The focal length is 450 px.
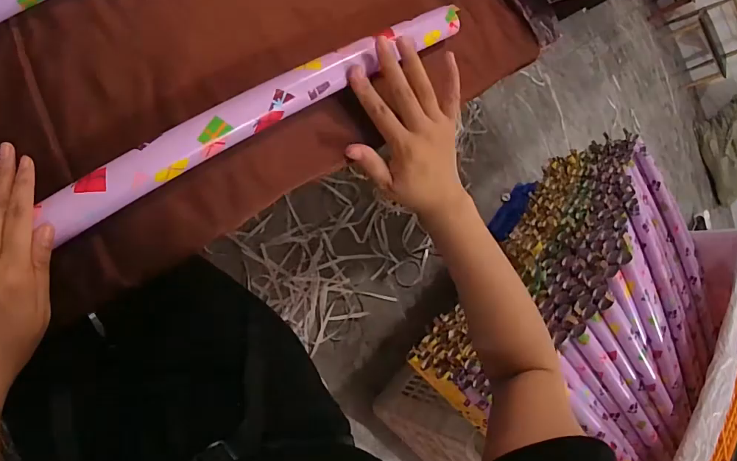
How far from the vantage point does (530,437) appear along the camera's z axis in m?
0.274

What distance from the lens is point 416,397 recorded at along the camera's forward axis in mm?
1186

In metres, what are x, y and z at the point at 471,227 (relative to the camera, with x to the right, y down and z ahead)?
(0.095, -0.002, 0.408)

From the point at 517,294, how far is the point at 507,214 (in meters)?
1.120

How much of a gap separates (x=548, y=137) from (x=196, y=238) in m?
1.639

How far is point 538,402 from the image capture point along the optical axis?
322 millimetres

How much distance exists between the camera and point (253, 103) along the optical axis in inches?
11.82

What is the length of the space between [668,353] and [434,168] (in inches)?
26.51

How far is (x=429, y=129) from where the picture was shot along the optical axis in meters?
0.371

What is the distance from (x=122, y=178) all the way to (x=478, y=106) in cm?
140.0

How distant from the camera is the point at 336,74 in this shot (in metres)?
0.334

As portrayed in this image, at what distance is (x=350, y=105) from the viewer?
37.8 cm

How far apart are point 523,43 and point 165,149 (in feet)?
1.391

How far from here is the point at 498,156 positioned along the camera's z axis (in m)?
1.539

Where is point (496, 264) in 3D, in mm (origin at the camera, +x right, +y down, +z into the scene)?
(118, 32, 406)

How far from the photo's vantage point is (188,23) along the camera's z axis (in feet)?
1.002

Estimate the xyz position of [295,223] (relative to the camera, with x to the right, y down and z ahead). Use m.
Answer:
(-0.185, -0.017, 1.139)

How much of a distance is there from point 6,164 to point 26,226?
50 mm
